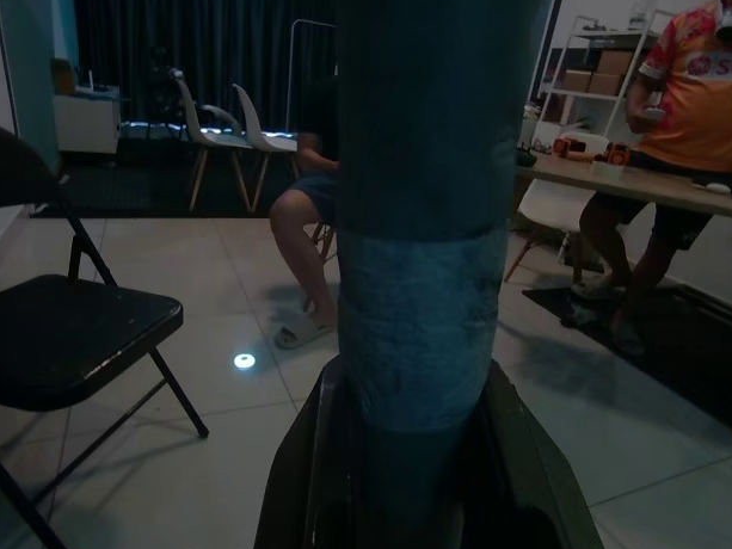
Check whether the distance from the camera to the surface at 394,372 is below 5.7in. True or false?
true

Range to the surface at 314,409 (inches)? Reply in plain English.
From the lens, the surface at 314,409 is about 3.0in away.

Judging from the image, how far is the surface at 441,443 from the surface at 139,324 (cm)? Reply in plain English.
A straight line from the surface at 441,443 to the surface at 139,324 would be 93.0cm long.

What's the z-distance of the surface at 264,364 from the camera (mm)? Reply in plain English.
In camera coordinates, the surface at 264,364 has a depth of 1440mm.

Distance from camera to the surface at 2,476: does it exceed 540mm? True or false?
true

